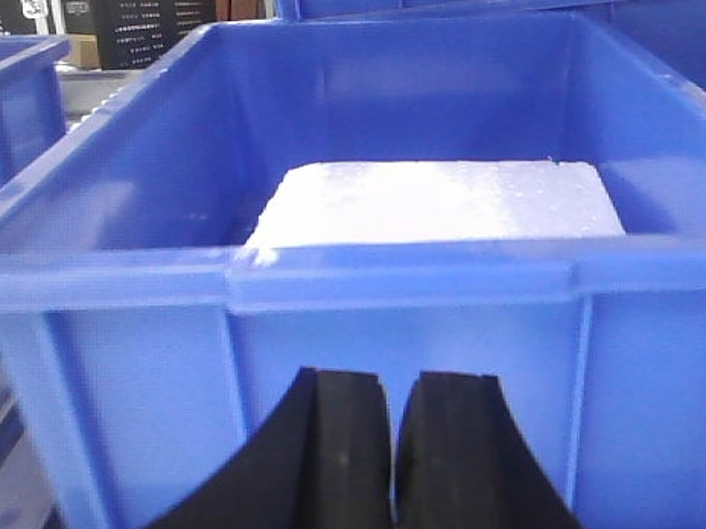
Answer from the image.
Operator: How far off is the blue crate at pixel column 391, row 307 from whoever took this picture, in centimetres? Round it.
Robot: 25 centimetres.
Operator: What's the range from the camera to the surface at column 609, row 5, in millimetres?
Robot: 656 millimetres.
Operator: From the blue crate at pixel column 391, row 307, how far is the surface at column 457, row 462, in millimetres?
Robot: 165 millimetres.
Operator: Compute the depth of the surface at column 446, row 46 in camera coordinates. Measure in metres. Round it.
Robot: 0.67 metres.
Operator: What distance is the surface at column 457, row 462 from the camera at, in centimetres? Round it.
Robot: 9 centimetres.
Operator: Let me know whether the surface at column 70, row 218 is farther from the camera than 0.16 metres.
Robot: Yes.
